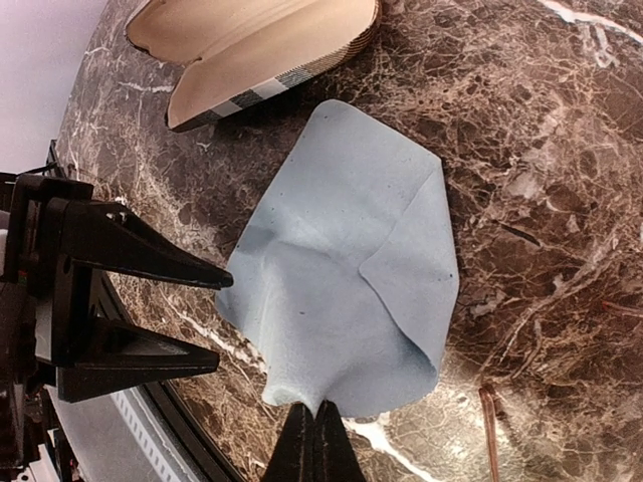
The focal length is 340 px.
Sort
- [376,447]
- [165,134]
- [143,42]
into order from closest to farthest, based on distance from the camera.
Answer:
1. [376,447]
2. [143,42]
3. [165,134]

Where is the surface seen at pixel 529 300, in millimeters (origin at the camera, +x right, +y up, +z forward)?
(85, -23, 115)

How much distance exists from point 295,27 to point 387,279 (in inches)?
5.84

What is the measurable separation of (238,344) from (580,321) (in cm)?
18.2

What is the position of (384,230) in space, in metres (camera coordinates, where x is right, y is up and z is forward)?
(0.031, 0.005, 0.148)

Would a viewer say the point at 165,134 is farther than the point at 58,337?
Yes

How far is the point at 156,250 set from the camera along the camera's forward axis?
5.15 inches

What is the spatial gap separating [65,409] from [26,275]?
0.59 meters

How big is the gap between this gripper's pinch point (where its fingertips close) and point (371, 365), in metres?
0.03

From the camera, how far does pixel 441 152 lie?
0.447 ft

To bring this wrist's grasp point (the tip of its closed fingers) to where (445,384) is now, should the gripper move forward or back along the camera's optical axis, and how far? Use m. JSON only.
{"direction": "forward", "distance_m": 0.039}

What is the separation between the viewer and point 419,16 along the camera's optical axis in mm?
139

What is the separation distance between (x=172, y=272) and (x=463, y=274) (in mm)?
120

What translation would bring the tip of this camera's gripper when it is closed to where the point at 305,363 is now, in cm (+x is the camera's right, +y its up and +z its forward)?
(-0.2, 1.4, 1.1)

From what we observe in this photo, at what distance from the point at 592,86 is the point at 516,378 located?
12.2 cm

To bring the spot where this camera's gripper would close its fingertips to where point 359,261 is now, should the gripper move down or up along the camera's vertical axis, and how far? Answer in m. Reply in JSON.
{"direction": "up", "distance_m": 0.043}

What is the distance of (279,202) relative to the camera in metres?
0.18

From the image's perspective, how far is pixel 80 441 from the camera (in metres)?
0.44

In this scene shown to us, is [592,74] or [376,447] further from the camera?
[376,447]

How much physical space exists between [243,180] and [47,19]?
1.918ft

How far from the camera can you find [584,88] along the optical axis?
0.10 metres

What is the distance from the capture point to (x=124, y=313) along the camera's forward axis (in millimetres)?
299

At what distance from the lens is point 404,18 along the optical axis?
0.471ft

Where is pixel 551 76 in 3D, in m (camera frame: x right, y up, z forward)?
(0.098, 0.068, 0.107)

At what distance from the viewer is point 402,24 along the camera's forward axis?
0.14 meters

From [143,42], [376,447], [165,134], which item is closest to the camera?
[376,447]

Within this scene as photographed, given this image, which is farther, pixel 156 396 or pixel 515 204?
pixel 156 396
